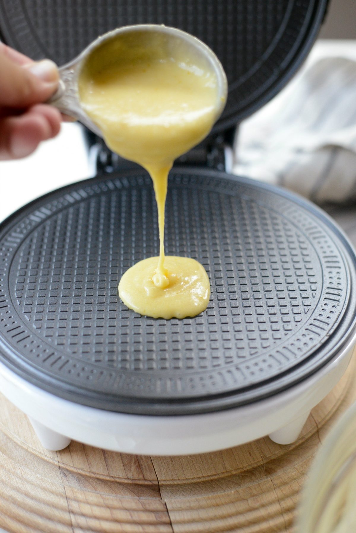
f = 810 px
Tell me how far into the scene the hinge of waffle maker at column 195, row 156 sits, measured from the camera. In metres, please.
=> 0.578
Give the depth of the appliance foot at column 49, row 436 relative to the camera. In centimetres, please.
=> 41.7
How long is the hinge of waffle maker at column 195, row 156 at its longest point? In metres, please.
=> 0.101
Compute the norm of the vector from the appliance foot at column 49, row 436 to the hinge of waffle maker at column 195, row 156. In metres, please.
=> 0.244
